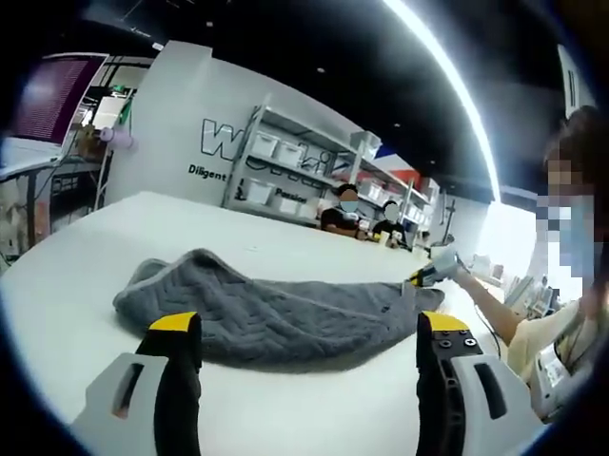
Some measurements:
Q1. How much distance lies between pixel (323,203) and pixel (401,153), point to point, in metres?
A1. 2.725

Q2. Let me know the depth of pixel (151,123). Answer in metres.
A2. 1.657

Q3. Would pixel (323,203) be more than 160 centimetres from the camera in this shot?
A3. Yes

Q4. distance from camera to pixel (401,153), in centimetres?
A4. 404.5

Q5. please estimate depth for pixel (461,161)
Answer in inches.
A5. 128.4

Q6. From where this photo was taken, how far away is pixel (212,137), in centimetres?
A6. 224.2

